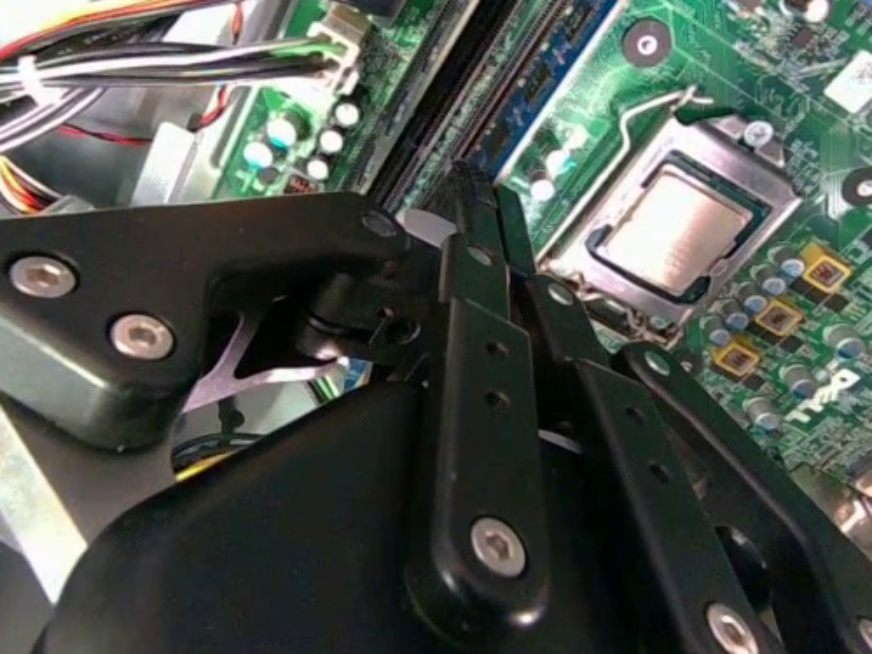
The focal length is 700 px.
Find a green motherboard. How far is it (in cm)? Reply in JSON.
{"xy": [727, 48], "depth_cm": 17.1}
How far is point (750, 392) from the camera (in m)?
0.227
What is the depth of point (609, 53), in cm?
17.4
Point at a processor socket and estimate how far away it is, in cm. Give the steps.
Position in the image: (668, 231)
Edge pixels: (606, 298), (742, 147)
Size in pixels = √((742 − 606)² + (298 − 147)²) = 203 px
Physical size ≈ 5.6 cm
Distance from the camera = focal length × physical size ÷ size in pixels = 700 × 5.6 ÷ 203 = 19.3 cm
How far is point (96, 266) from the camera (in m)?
0.081
